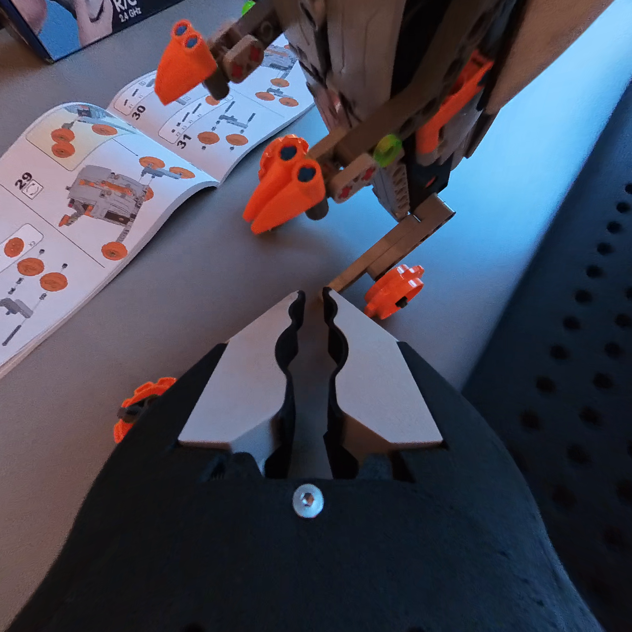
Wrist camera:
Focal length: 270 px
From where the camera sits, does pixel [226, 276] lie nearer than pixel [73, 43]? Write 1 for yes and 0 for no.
1
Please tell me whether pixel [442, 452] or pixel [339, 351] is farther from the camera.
Pixel [339, 351].
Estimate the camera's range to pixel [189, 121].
20.9 cm.
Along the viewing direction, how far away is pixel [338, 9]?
6.4 cm.
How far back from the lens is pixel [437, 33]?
6.1 cm.
